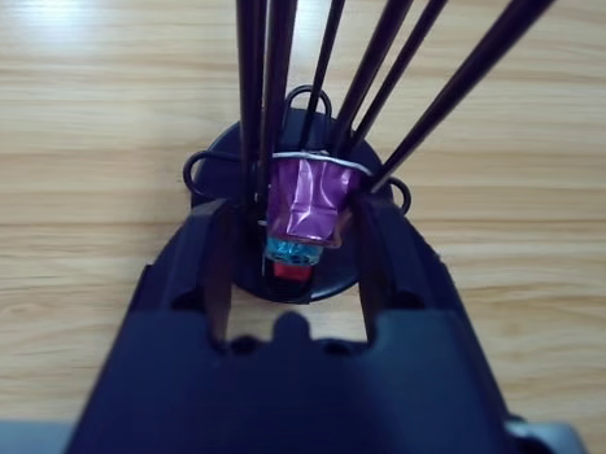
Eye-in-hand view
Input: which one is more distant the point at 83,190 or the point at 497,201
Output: The point at 497,201.
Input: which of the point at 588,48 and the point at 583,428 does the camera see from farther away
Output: The point at 588,48.
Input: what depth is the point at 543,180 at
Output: Roughly 24.3 centimetres.
